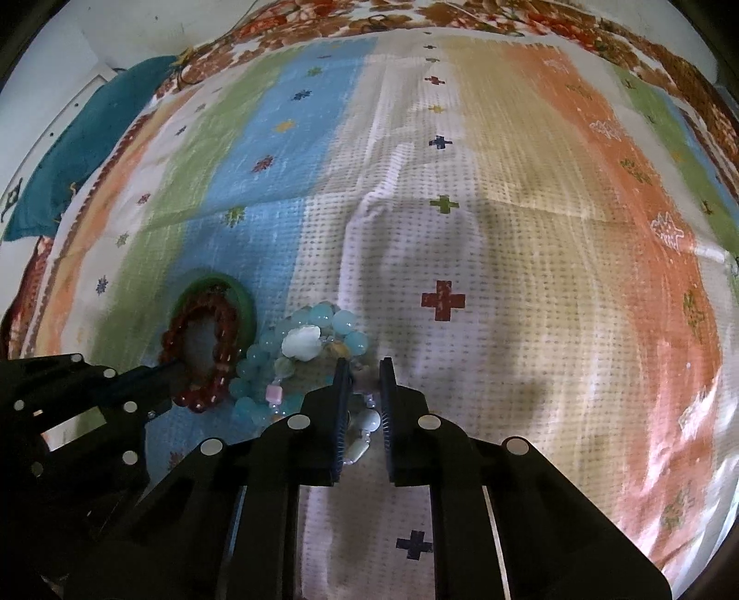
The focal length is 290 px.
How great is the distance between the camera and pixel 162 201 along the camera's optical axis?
0.740 feet

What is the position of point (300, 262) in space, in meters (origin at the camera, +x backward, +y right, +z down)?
(-0.156, -0.038, -0.022)

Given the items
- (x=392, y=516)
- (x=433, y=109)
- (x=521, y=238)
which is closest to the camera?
(x=392, y=516)

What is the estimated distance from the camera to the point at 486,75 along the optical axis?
21.0 cm

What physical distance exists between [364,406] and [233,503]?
0.250ft

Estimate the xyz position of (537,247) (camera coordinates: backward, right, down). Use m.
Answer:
(-0.130, 0.089, -0.029)

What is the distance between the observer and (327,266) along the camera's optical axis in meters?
0.15

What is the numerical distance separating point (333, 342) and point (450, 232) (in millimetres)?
81

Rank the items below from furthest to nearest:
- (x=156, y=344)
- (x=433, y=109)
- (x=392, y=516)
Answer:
(x=433, y=109)
(x=156, y=344)
(x=392, y=516)

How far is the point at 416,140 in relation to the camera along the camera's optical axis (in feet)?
0.58

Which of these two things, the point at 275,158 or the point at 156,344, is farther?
the point at 275,158

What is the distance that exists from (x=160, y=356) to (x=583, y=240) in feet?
0.88

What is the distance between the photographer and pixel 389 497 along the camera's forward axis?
0.10m

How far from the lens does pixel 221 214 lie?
18.9 cm

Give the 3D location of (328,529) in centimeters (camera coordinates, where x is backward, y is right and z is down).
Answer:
(-10.1, -1.9, 10.7)

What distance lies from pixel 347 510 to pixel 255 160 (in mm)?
254

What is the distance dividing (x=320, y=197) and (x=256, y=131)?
14.4cm

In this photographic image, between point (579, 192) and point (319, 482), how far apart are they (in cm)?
20.6

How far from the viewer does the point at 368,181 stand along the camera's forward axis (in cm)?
16.6

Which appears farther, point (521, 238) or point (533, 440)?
point (521, 238)

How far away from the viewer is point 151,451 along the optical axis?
130mm

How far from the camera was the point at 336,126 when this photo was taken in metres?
0.20

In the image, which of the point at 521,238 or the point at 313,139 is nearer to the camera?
the point at 521,238
